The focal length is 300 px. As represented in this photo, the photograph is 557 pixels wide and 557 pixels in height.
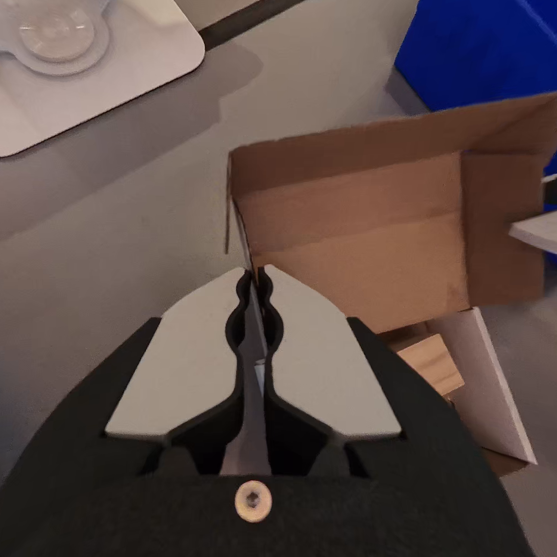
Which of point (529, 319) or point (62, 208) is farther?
point (529, 319)

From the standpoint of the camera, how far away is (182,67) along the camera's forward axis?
286 mm

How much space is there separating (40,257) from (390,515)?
28.2 centimetres

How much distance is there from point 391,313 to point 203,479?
165mm

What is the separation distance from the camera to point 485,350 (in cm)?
20.5

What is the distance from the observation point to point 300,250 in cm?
17.3

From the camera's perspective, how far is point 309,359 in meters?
0.080

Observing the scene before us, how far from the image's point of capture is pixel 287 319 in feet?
0.309

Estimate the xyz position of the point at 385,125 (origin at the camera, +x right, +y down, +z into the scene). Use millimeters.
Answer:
(46, -67, 140)

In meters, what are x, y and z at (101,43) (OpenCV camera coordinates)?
(-0.163, -0.213, 0.274)

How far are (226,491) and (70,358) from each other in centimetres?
22.6

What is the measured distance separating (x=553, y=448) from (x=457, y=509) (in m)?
0.298

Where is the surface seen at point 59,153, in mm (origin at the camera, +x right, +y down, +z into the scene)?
(-190, -107, 252)

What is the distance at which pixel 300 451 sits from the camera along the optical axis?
0.071 m

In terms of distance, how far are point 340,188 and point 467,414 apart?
19.6 cm

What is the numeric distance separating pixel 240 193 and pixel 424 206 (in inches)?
4.21

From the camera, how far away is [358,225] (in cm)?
17.8

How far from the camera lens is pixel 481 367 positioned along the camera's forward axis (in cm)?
21.1

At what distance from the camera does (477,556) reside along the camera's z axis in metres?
0.044
